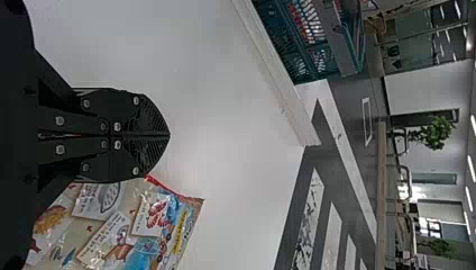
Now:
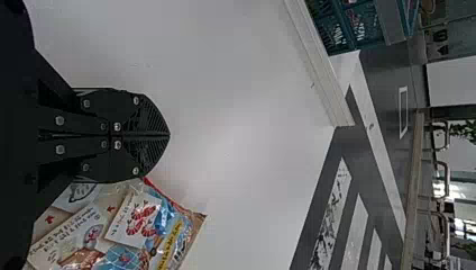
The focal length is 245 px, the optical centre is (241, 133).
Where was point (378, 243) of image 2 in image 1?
[353, 249]
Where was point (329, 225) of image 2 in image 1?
[306, 235]
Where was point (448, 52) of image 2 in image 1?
[401, 66]
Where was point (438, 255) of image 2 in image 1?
[407, 254]
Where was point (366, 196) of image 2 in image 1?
[339, 203]
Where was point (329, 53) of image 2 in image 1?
[295, 82]
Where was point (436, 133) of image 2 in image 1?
[397, 139]
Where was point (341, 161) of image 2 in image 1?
[314, 171]
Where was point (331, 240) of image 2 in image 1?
[309, 249]
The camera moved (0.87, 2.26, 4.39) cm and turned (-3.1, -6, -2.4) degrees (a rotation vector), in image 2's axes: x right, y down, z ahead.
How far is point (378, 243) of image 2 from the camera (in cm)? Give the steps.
In image 1: (353, 249)
Lens distortion: small
Without the rotation = (353, 249) rotated by (3.1, 6, 2.4) degrees = (377, 244)
Shift in x = 377 - 378 = -1 px, too small to triangulate
Estimated depth ≈ 372.5 cm
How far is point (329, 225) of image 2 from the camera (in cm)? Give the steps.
In image 1: (306, 235)
Lens distortion: small
Without the rotation = (306, 235) rotated by (3.1, 6, 2.4) degrees = (328, 226)
Shift in x = 328 - 329 = -1 px, too small to triangulate
Estimated depth ≈ 236.0 cm
